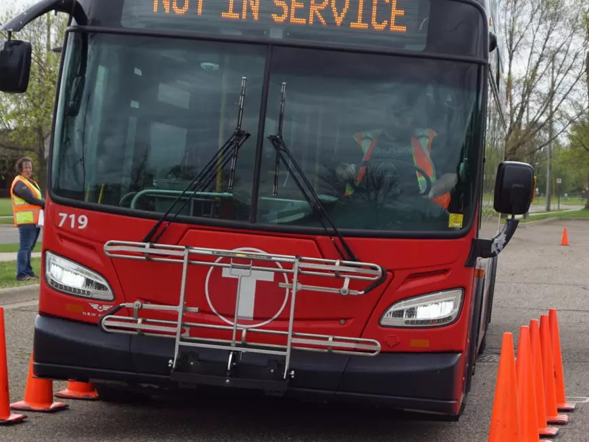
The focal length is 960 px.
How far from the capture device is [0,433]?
5995mm

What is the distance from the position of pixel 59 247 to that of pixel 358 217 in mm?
1833

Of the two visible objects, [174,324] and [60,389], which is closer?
[174,324]

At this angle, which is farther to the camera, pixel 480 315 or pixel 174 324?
pixel 480 315

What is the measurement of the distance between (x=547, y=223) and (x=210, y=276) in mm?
46763

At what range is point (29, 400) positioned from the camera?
22.0ft

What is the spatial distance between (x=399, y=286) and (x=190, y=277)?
1.23 meters

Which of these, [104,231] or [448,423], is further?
[448,423]

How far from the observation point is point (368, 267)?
5486 mm

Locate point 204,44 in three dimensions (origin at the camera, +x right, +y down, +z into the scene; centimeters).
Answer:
(-54, -106, 581)

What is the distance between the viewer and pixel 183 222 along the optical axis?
5.70 m

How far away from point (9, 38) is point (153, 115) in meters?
1.07

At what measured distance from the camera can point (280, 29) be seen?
5770mm

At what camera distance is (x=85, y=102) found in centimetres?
596

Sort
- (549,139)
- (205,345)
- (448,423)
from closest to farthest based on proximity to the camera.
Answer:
(205,345) < (448,423) < (549,139)

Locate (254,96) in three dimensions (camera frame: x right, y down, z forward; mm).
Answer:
(-239, -737, 5720)

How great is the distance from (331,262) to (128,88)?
1.67 meters

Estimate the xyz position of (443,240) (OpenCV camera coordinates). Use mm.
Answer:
(880, 114, 5679)

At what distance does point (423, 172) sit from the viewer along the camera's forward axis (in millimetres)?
5750

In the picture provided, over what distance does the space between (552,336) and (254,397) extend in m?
3.08

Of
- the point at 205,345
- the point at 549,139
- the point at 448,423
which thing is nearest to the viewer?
the point at 205,345

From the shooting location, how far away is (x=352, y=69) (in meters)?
5.75

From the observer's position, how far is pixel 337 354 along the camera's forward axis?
5.56 metres
